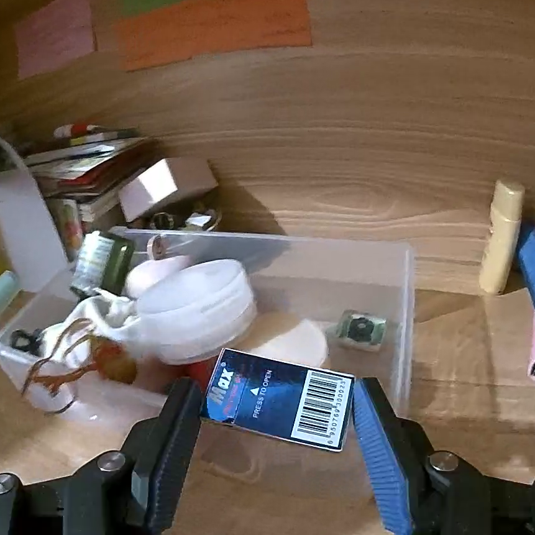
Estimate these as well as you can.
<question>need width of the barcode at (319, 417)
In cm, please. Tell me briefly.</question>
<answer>The barcode at (319, 417) measures 1.5 cm across.</answer>
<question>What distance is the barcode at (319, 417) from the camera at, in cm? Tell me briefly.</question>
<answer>The range from the camera to the barcode at (319, 417) is 11.5 cm.</answer>
